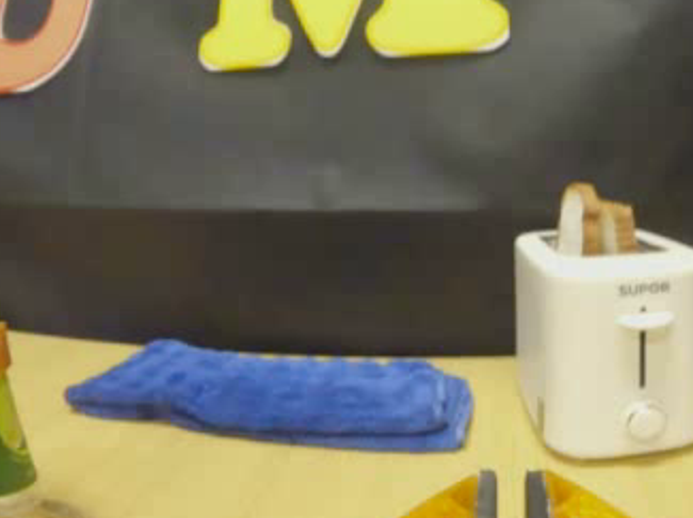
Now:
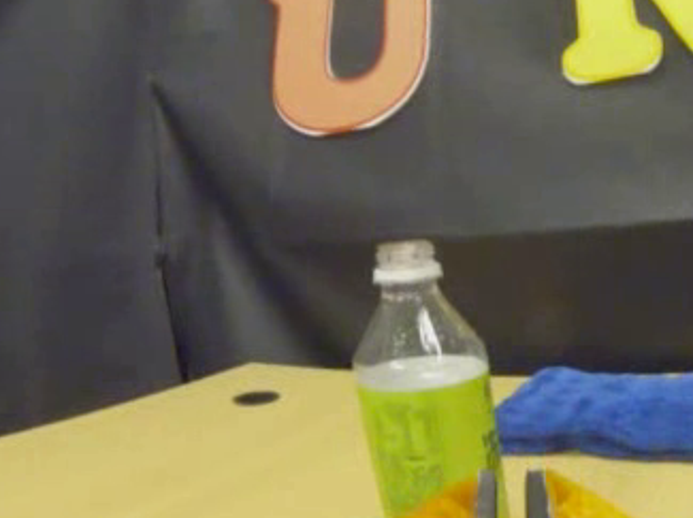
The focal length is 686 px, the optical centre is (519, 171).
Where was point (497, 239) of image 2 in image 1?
[117, 212]
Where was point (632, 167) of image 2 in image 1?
[239, 157]
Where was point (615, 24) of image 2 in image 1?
[252, 15]
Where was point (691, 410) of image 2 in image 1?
[264, 393]
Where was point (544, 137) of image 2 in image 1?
[174, 118]
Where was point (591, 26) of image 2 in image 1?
[230, 15]
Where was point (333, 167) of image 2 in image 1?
out of view
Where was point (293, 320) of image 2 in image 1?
out of view
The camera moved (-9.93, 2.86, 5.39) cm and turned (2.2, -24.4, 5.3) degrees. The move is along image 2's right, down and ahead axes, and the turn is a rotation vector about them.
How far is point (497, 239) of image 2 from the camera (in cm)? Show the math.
Same point in image 1: (117, 212)
Lens distortion: too large to triangulate
Estimated depth ~ 75.0 cm
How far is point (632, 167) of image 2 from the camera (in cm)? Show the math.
Same point in image 1: (239, 157)
Lens distortion: too large to triangulate
Estimated depth ~ 68.4 cm
